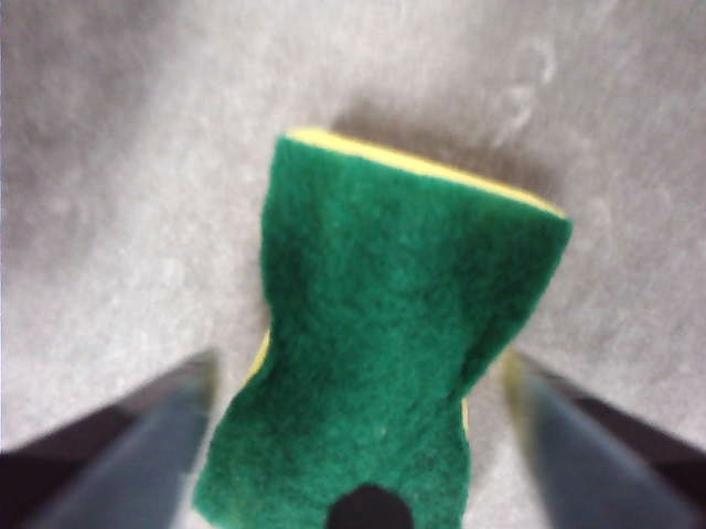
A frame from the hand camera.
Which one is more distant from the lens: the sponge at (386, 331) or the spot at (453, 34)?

The spot at (453, 34).

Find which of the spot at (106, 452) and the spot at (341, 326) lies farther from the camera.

The spot at (341, 326).

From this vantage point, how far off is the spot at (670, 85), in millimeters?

Roughly 134mm.

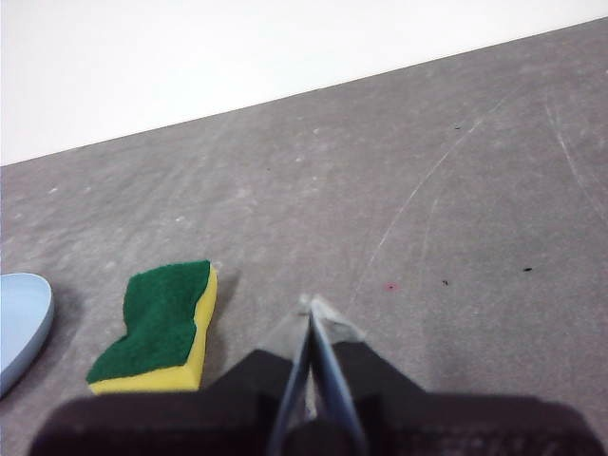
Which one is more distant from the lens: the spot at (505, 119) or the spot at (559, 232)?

The spot at (505, 119).

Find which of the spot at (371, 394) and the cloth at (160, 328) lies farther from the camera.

The cloth at (160, 328).

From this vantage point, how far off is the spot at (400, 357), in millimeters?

Roughly 258mm.

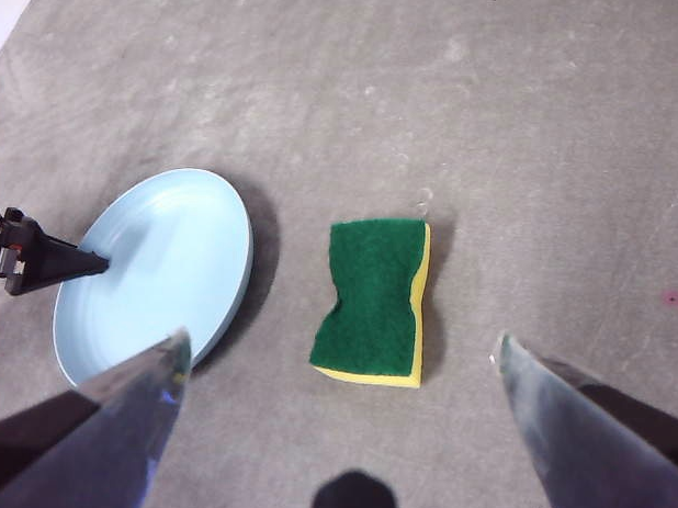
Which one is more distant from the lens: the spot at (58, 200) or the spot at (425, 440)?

The spot at (58, 200).

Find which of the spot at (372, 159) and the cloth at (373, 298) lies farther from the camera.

The spot at (372, 159).

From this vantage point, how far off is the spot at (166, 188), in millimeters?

Roughly 465mm.

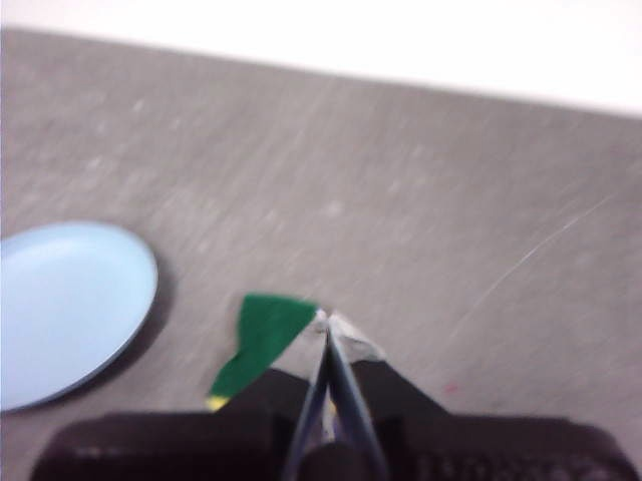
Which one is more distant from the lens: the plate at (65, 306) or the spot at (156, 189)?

The spot at (156, 189).

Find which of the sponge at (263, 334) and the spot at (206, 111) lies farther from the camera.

The spot at (206, 111).

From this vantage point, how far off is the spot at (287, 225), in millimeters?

Roughly 517mm.

